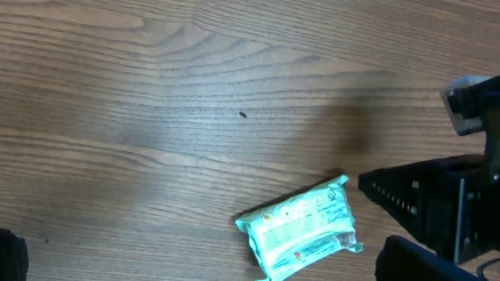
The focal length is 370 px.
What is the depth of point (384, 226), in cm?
40.4
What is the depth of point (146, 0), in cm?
35.6
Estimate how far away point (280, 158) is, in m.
0.38
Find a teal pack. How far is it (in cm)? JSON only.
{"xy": [300, 230], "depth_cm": 36.4}
